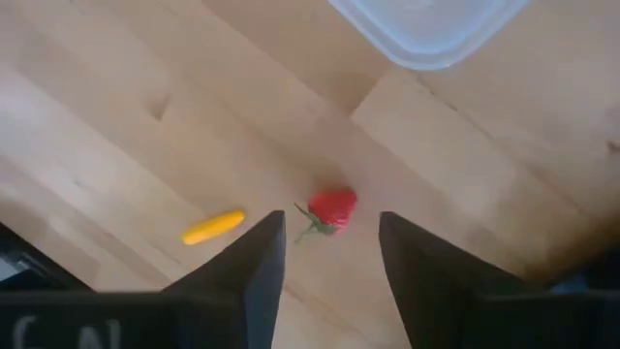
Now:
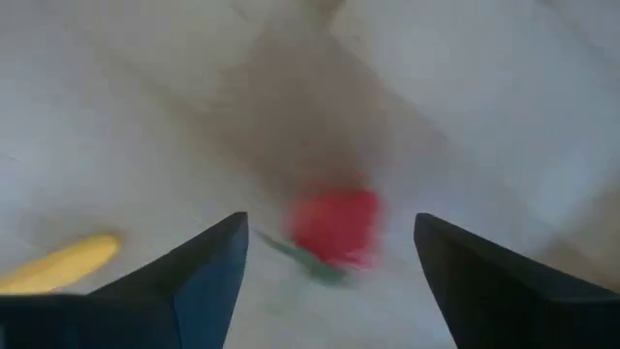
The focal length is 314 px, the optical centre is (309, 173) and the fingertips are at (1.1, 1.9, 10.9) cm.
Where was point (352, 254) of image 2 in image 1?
[340, 220]
